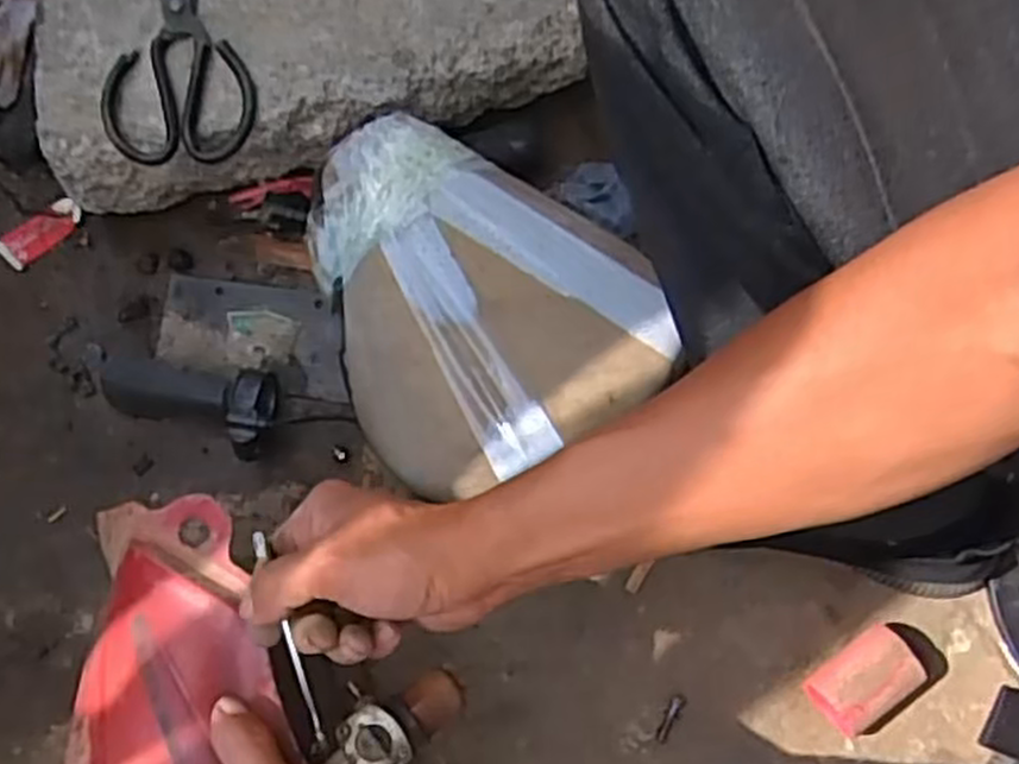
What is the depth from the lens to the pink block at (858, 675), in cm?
64.5
